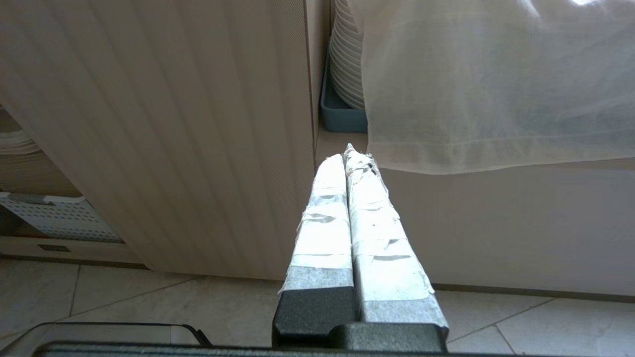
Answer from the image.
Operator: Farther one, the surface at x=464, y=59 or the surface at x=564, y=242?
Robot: The surface at x=564, y=242.
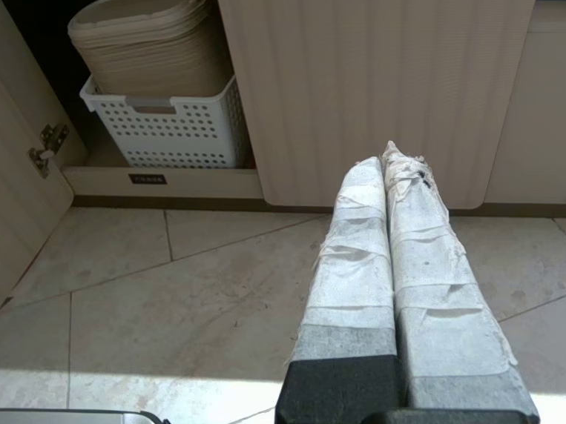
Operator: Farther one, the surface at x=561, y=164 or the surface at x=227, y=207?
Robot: The surface at x=227, y=207.
